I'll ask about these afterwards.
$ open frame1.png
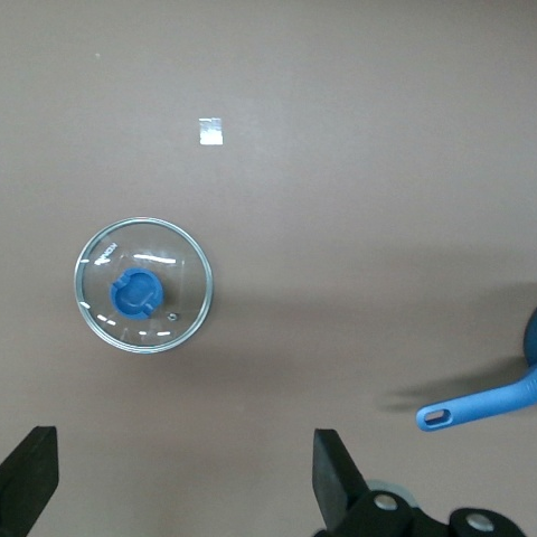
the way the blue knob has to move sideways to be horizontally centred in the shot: right.
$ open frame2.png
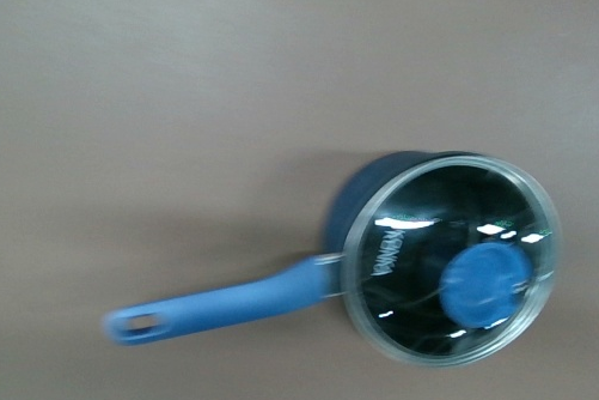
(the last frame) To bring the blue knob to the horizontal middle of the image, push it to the left.
